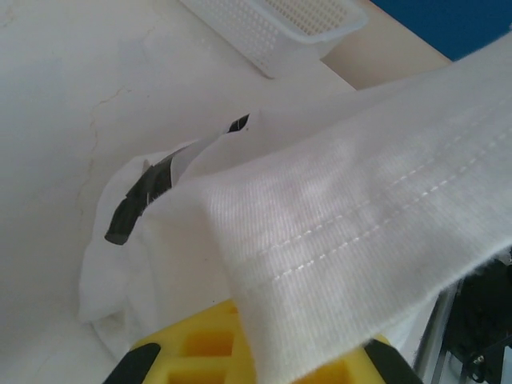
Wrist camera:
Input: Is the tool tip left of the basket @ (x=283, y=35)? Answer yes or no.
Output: Yes.
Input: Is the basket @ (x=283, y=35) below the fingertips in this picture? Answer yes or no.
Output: No.
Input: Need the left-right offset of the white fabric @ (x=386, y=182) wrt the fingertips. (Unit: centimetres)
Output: Right: 2.5 centimetres.
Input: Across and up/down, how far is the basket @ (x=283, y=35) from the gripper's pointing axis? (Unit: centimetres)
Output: Right: 3.4 centimetres; up: 7.9 centimetres.
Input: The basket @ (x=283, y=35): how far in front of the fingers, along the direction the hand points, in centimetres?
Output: 43.8 centimetres.
